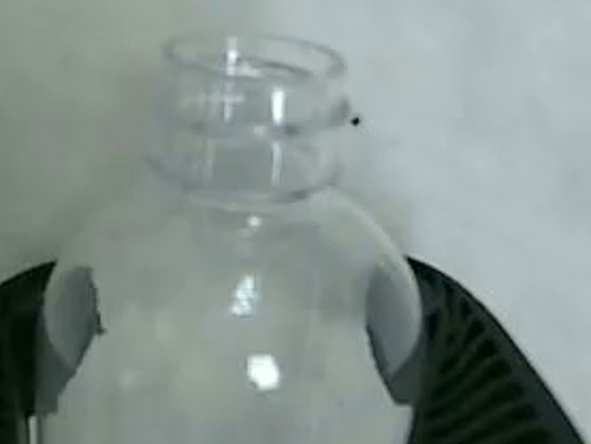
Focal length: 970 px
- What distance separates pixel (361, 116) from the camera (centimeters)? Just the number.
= 12.3
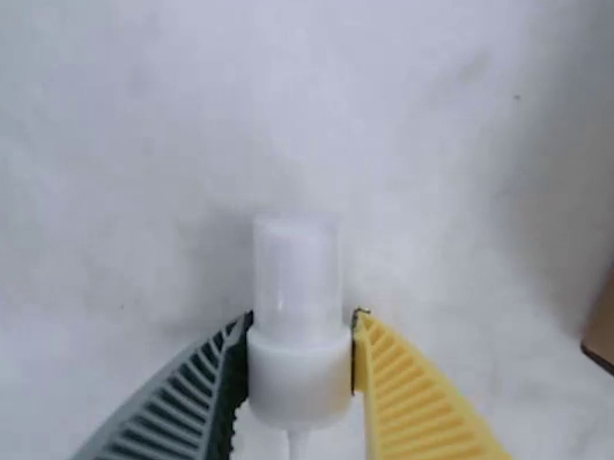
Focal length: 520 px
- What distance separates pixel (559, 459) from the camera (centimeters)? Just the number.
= 14.4
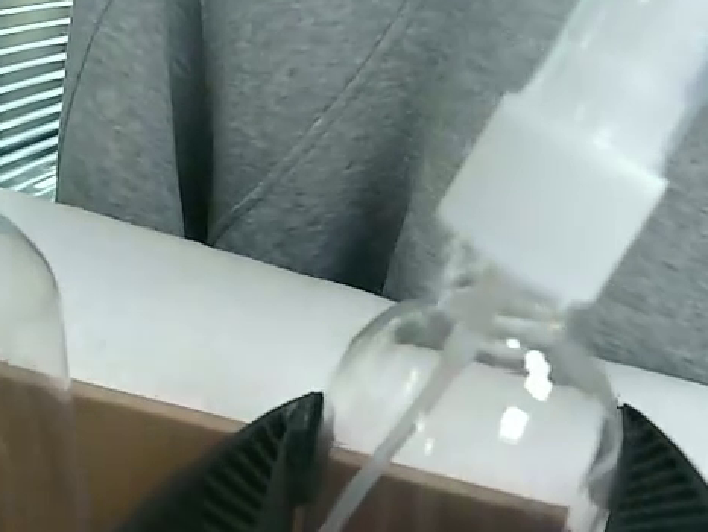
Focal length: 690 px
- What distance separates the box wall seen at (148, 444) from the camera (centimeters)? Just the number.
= 15.4
